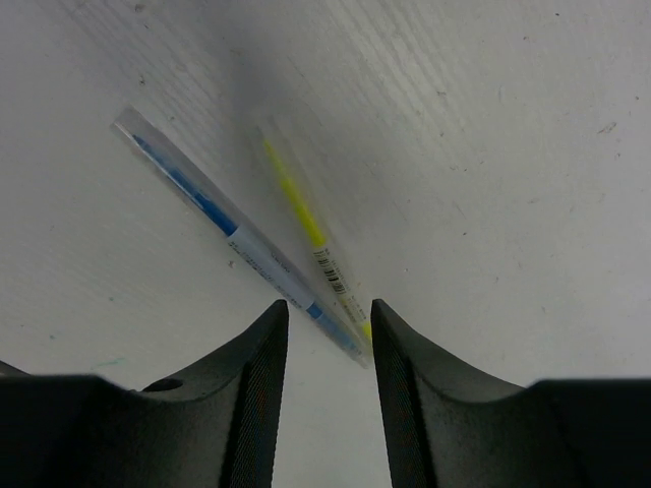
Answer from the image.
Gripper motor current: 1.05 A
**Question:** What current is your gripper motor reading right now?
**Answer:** 1.05 A

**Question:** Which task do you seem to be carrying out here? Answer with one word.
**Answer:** Grasping

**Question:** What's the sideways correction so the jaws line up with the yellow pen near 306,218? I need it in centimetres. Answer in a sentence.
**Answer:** The side offset from the fingertips to the yellow pen near 306,218 works out to 0.9 cm to the left.

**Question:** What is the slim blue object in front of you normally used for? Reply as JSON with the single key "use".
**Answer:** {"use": "writing or drawing"}

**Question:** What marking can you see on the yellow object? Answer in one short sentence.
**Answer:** It has a barcode with dark bars printed on it.

